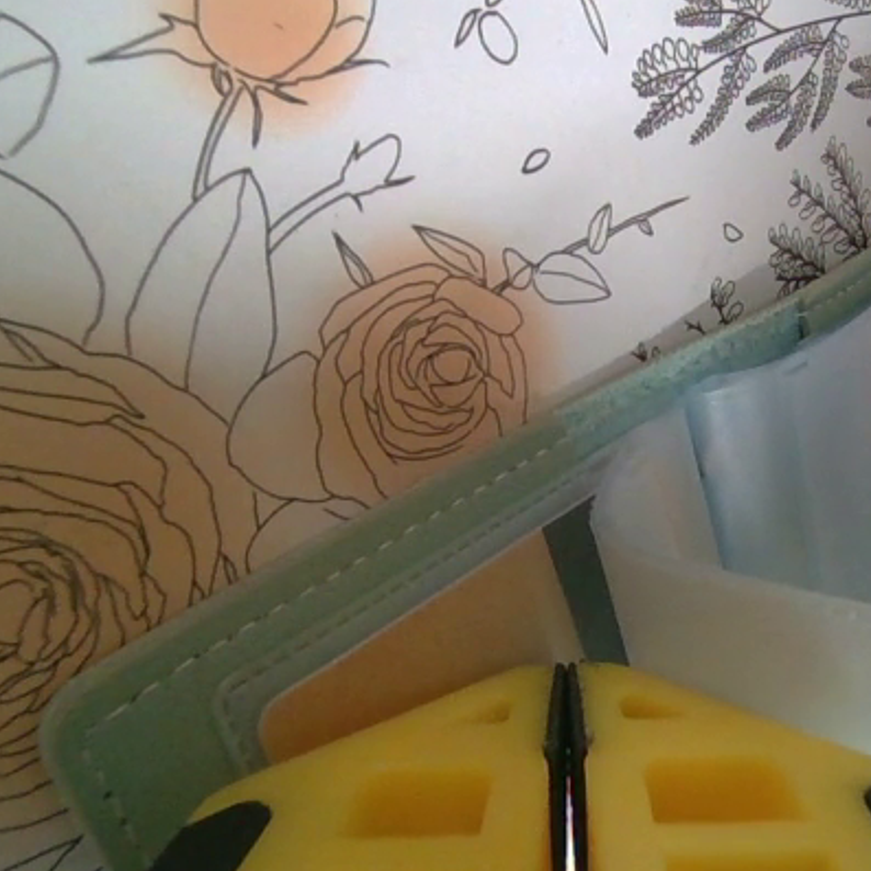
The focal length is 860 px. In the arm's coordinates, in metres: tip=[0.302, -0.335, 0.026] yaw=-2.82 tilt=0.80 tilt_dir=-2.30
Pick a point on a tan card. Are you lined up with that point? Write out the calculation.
Tan card: pixel (417, 650)
Where the gripper would land if lowered straight down: (523, 678)
Gap right in the picture ≈ -0.014 m
Gap up in the picture ≈ 0.007 m
Picture right, in the arm's axes = (cos(yaw), sin(yaw)) = (cos(-2.82), sin(-2.82)) = (-0.949, -0.316)
Picture up, in the arm's axes = (-sin(yaw), cos(yaw)) = (0.316, -0.949)
Move = gap right * picture right + gap up * picture up = -0.014 * (-0.949, -0.316) + 0.007 * (0.316, -0.949) = (0.015, -0.002) m
Goal = tip + move = (0.302, -0.335) + (0.015, -0.002) = (0.317, -0.337) m
Length of the move = sqrt(0.015^2 + (-0.002)^2) = 0.015 m
Lined up (within 0.02 m)? 0.015 < 0.02, so yes
